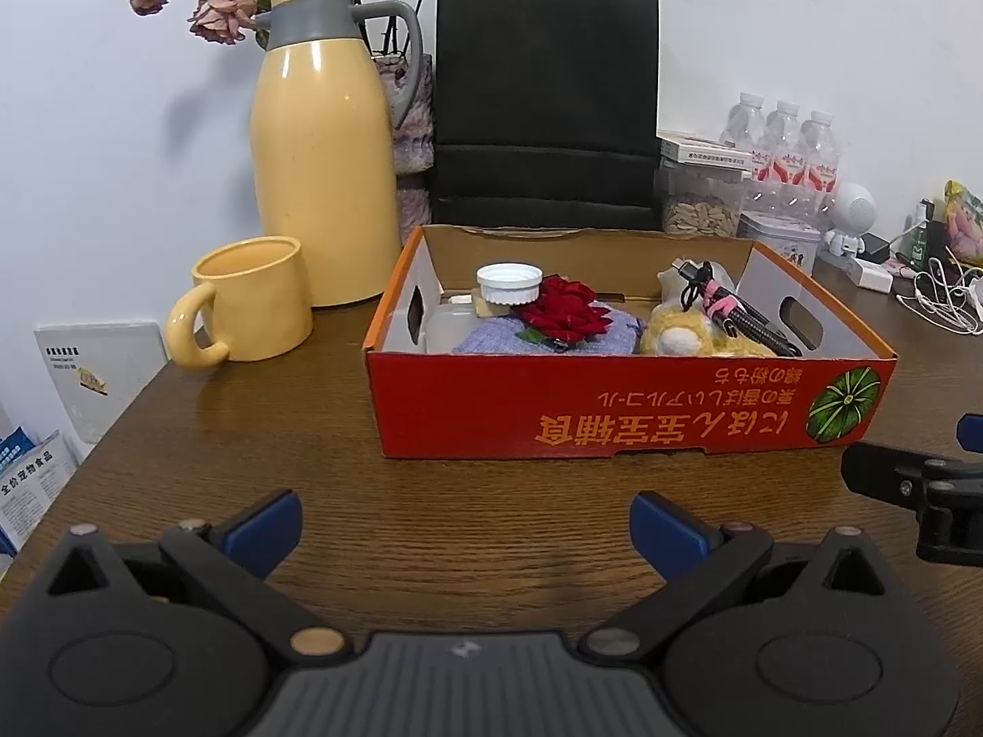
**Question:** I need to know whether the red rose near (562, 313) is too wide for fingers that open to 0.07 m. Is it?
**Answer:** no

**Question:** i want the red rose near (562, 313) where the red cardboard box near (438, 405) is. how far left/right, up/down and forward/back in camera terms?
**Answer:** 0.07 m left, 0.05 m down, 0.05 m back

